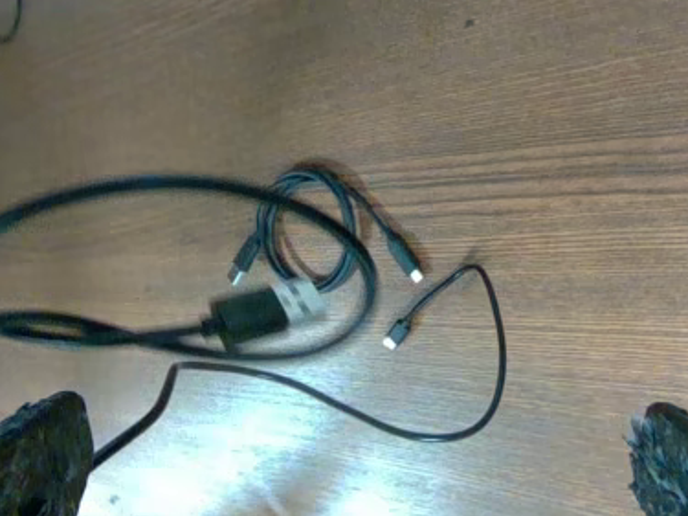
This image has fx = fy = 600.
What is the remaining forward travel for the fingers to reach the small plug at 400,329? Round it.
approx. 10 inches

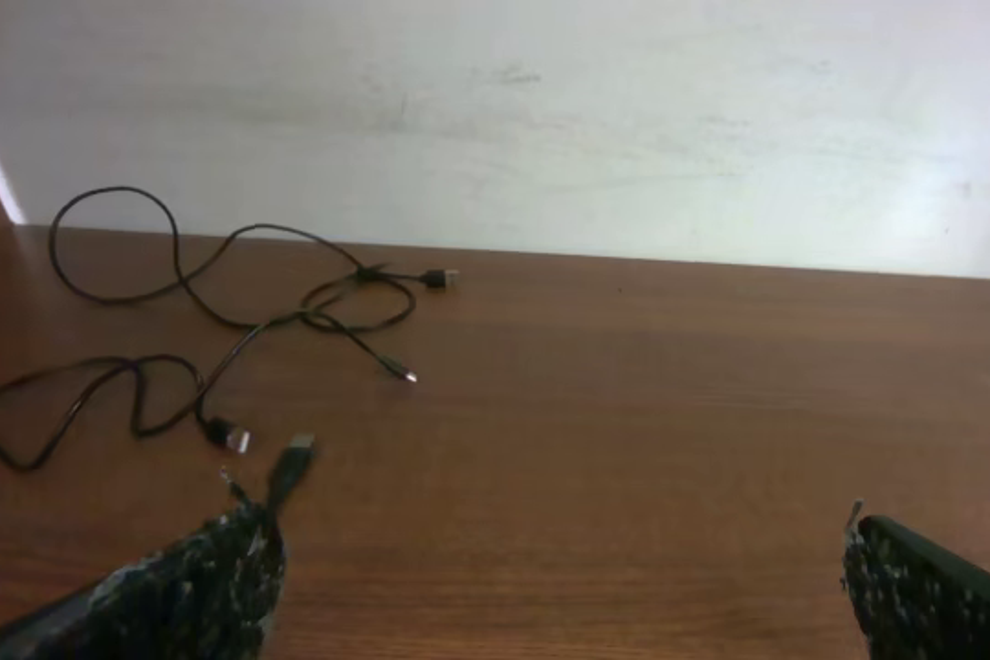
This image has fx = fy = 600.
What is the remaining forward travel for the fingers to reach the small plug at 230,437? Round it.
approx. 8 inches

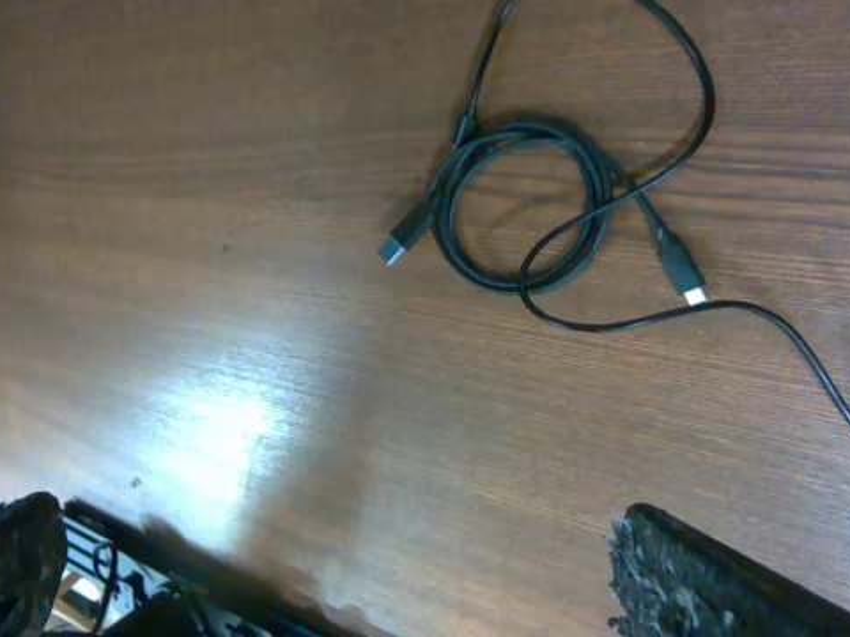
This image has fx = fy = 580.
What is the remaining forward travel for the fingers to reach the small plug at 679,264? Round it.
approx. 7 inches

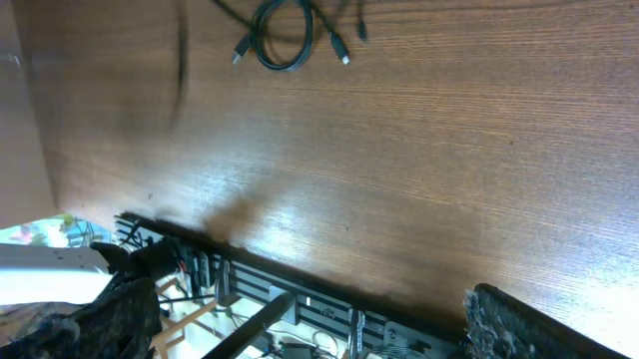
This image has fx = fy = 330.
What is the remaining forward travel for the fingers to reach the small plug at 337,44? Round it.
approx. 12 inches

